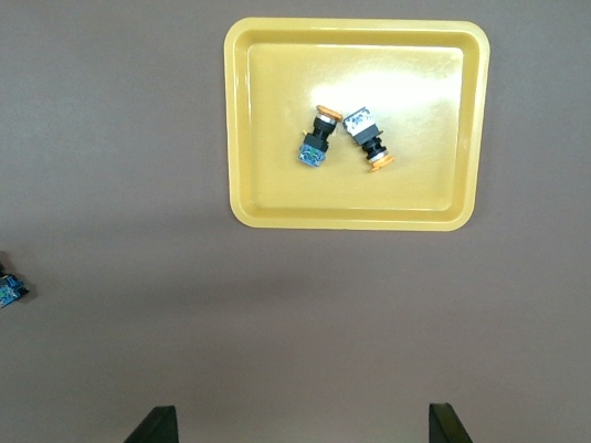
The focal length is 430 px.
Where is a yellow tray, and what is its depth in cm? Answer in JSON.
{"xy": [415, 73], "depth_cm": 56.2}
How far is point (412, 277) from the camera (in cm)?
63.6
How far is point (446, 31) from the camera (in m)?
0.529
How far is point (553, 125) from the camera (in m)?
0.575
